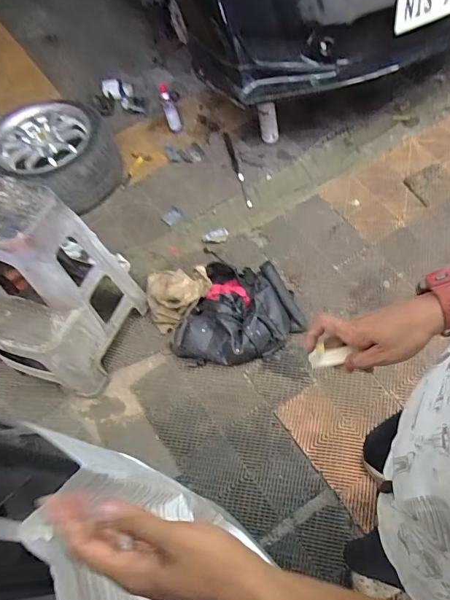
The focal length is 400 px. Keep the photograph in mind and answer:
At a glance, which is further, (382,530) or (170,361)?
(170,361)

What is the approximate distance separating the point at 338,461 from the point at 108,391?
37.73 inches

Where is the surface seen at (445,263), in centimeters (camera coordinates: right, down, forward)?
(98.3, -14.3, 176.5)

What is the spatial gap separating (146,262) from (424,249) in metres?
1.238

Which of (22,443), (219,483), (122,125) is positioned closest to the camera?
(22,443)

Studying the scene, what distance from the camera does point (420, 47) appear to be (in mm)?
1955

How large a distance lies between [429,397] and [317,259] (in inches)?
58.49

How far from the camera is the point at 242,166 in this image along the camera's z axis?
2.225m

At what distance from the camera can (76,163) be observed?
7.126 ft

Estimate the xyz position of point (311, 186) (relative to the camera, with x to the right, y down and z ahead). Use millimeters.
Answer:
(438, -498, 2115)

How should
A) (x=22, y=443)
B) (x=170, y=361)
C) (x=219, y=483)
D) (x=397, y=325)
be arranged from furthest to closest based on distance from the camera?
(x=170, y=361) > (x=219, y=483) > (x=397, y=325) > (x=22, y=443)

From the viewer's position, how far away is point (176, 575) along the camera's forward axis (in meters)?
0.252

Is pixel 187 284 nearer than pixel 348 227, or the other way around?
pixel 187 284

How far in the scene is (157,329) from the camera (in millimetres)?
1801

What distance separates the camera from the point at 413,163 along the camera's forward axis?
6.850 feet

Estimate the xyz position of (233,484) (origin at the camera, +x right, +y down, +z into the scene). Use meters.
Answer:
(0.027, 0.670, 1.346)

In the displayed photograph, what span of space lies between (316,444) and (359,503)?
0.854 feet

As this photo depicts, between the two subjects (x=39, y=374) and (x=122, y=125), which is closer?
(x=39, y=374)

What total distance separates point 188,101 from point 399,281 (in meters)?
1.647

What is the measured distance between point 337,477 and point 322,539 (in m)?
0.220

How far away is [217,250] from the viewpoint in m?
1.980

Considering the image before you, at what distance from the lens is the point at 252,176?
2.175 metres

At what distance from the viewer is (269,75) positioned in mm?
1930
